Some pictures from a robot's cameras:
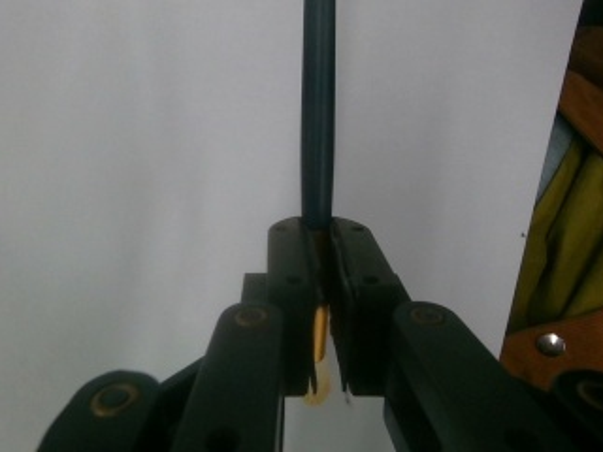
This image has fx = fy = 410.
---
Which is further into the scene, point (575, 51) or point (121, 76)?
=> point (575, 51)
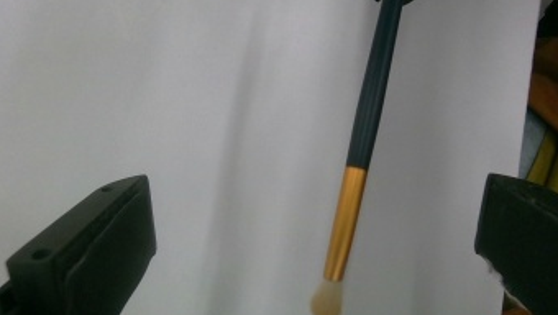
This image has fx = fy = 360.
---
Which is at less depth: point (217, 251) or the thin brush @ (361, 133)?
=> the thin brush @ (361, 133)
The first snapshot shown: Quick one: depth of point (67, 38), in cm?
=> 17.0 cm
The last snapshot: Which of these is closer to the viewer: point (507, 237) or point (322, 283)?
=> point (507, 237)
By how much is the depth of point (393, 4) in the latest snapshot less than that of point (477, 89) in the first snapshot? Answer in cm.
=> 10.1 cm
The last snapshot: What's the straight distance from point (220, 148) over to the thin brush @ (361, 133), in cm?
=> 9.1 cm
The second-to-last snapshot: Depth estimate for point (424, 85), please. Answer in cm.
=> 20.0 cm
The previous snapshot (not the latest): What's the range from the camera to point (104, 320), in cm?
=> 16.4 cm
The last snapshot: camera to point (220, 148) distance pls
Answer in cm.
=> 18.4 cm
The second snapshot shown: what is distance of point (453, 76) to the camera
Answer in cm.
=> 20.5 cm
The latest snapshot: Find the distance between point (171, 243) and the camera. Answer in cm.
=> 17.1 cm
